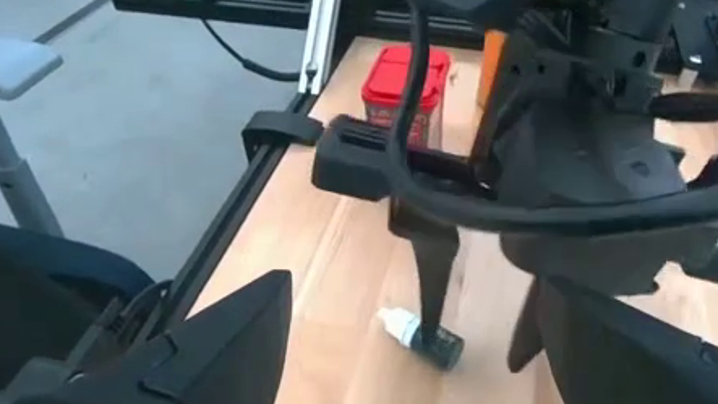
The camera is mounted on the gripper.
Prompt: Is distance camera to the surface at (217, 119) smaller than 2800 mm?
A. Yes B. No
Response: A

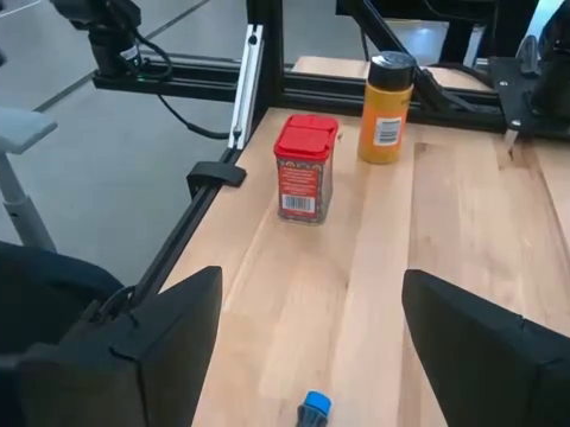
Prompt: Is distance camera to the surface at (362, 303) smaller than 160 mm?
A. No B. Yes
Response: A

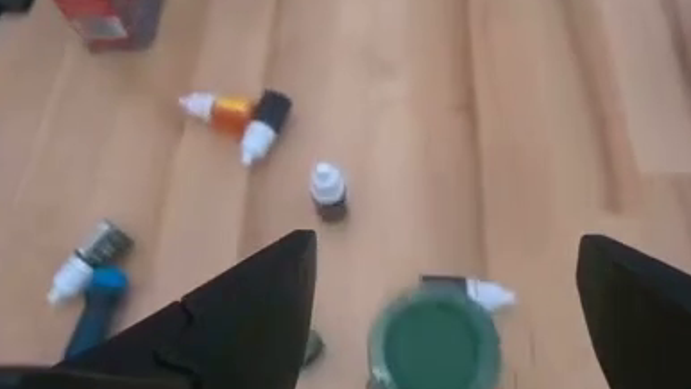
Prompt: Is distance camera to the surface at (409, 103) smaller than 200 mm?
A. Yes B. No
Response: B

